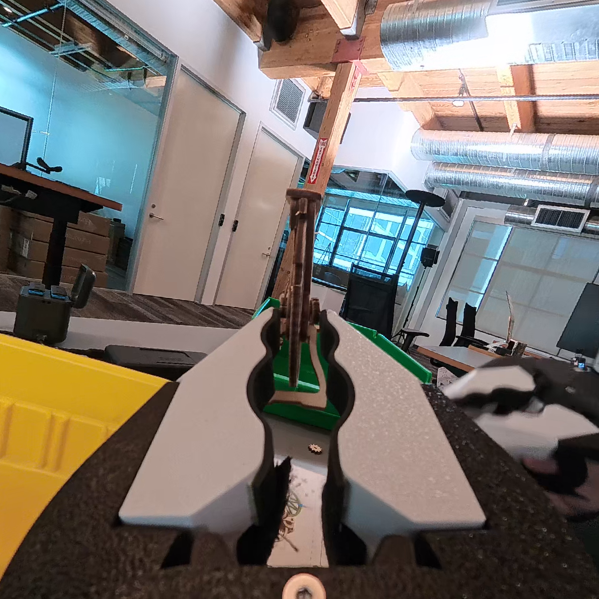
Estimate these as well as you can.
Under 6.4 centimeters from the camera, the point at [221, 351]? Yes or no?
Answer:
No
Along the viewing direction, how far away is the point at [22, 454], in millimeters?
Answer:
147 millimeters, roughly.
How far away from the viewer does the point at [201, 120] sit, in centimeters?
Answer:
The camera is 431.7 centimeters from the point at [201, 120].
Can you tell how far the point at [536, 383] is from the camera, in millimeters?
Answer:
The point at [536, 383] sits about 256 millimeters away.
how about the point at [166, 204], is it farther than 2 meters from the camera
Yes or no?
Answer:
Yes
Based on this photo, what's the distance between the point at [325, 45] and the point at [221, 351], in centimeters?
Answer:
Somewhere around 473.5 centimeters.
